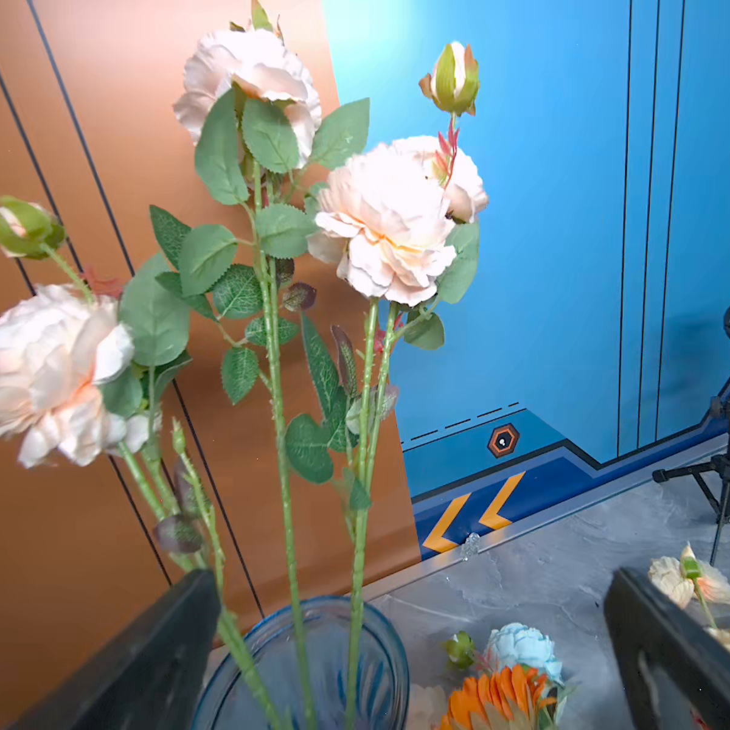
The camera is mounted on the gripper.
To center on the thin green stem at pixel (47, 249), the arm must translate left.
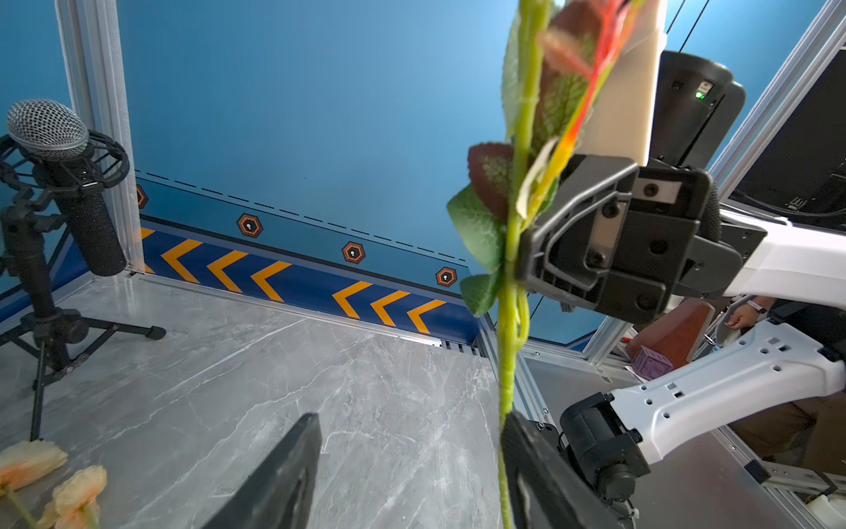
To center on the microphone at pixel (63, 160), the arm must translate left.
